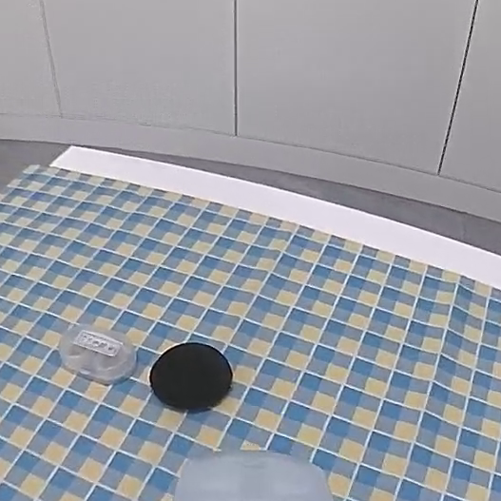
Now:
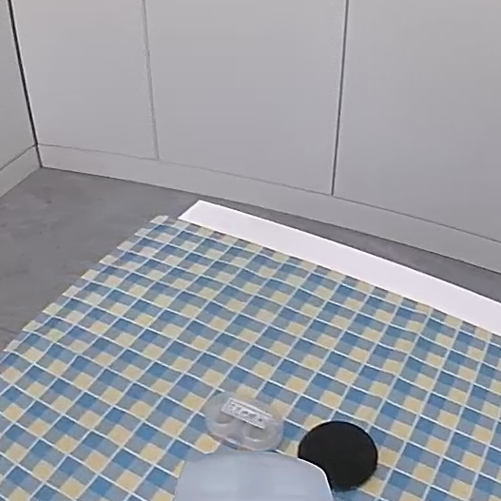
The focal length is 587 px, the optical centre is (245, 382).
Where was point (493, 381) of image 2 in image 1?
[362, 292]
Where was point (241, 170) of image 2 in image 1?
[145, 119]
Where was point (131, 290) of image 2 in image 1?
[0, 239]
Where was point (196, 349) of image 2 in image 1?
[57, 287]
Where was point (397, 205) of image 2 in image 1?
[303, 139]
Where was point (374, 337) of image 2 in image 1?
[235, 259]
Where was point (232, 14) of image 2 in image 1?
out of view
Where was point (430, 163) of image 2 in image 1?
[332, 94]
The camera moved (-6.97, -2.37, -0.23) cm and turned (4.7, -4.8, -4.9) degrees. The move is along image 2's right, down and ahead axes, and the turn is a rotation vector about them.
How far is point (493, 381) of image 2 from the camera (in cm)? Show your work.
Match in image 1: (362, 292)
Lens distortion: too large to triangulate
Depth by eye ≈ 45.8 cm
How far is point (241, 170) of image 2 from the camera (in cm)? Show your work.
Match in image 1: (145, 119)
Lens distortion: too large to triangulate
Depth by eye ≈ 137.5 cm
